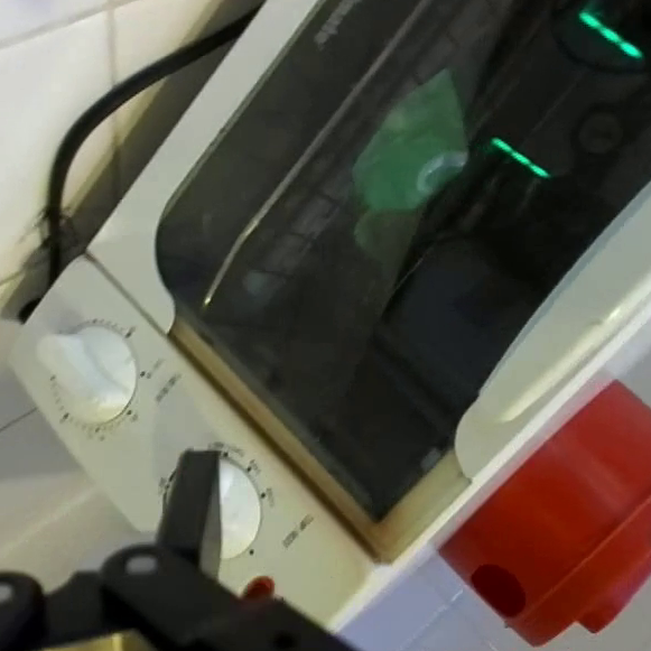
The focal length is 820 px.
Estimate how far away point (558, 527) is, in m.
0.344
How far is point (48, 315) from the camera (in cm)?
35.1
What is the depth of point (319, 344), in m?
0.332
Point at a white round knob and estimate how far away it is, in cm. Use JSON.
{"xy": [86, 356], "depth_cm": 32.9}
